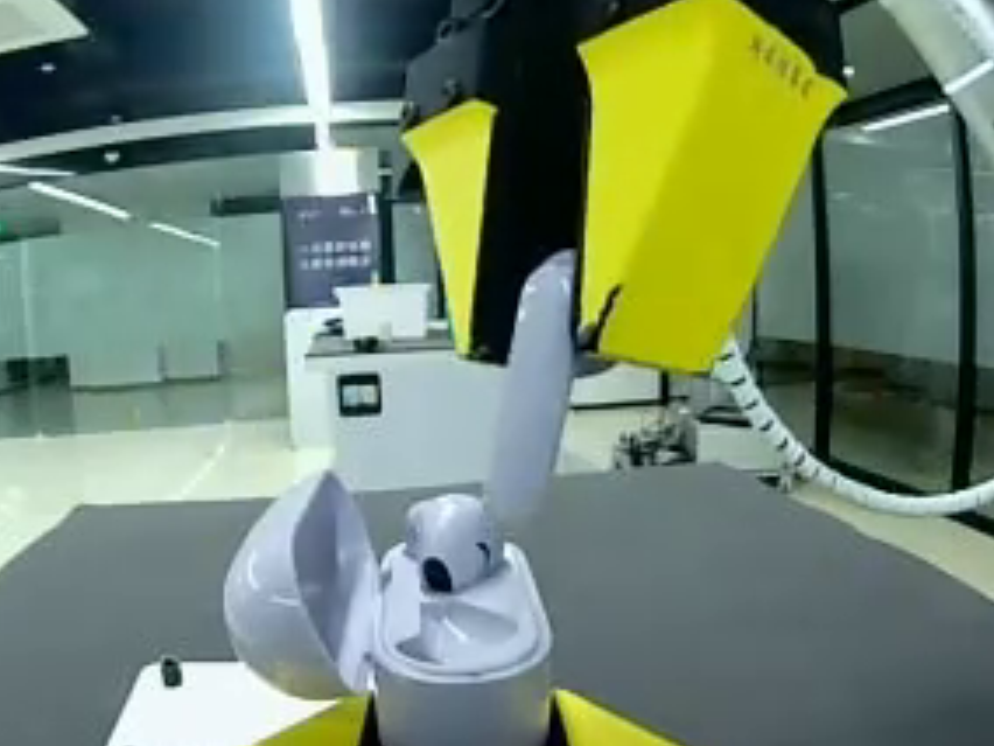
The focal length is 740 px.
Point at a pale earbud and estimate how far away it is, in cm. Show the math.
Pixel: (456, 541)
Endpoints: (431, 497), (473, 582)
Size in the image = sqrt((473 - 431)^2 + (582 - 497)^2) = 95 px
Real size ≈ 1.3 cm
Depth = focal length * real size / size in the image = 740 * 1.3 / 95 = 10.1 cm
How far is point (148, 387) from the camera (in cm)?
478.8
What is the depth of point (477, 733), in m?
0.093
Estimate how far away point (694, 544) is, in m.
0.522
